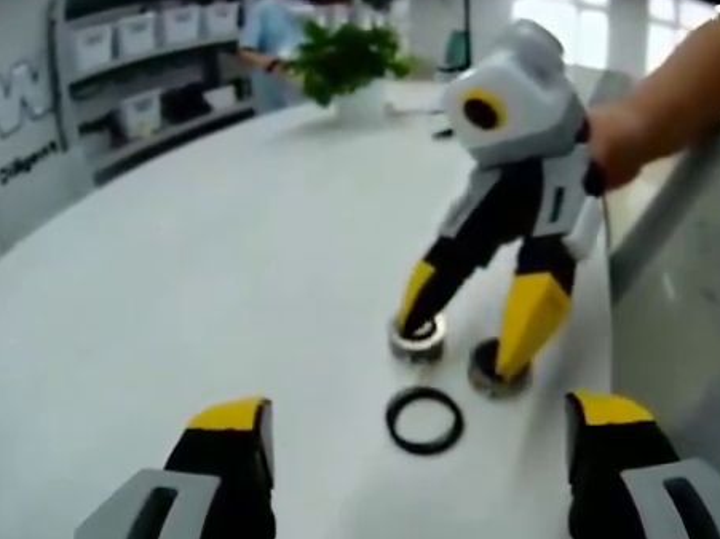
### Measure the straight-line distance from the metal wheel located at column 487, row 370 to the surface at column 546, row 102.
166 millimetres

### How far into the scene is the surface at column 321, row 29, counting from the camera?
736 millimetres

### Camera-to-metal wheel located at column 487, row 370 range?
199 millimetres

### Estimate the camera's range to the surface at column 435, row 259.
216 millimetres

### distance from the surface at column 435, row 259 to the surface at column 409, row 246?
144 millimetres

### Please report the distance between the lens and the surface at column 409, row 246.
359 millimetres

